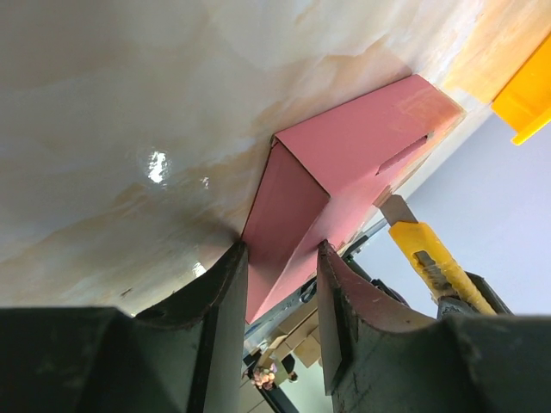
What's the distance to point (71,305) from the camera position? Reply in plain English.
=> The depth of point (71,305) is 0.090 metres.
how far away is point (481,186) from the camera in this shot
Reply in plain English.
=> The camera sees point (481,186) at a depth of 0.710 metres.
Which one is deeper in the image, point (455,124) or point (240,195)? Reply in plain English.
=> Comparing point (455,124) and point (240,195), the more distant object is point (455,124).
How far into the scene is point (320,271), counting from the camera? Reply in plain English.
=> In this image, the depth of point (320,271) is roughly 0.131 metres.
